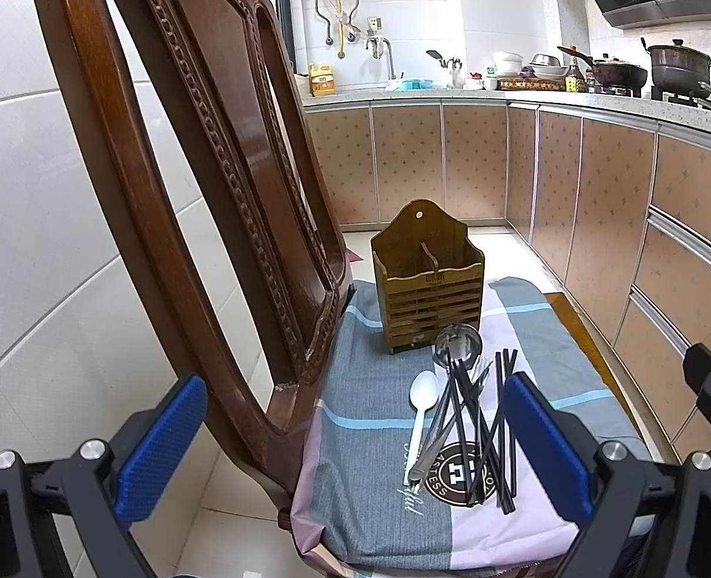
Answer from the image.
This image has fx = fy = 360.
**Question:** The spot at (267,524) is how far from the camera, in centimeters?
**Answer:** 66.5 centimeters

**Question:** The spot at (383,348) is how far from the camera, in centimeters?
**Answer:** 53.7 centimeters

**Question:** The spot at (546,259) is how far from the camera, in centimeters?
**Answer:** 145.7 centimeters

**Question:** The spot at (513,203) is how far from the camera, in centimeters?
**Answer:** 183.5 centimeters

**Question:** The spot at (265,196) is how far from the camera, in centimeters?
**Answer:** 34.5 centimeters

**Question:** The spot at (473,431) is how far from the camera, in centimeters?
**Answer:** 37.7 centimeters

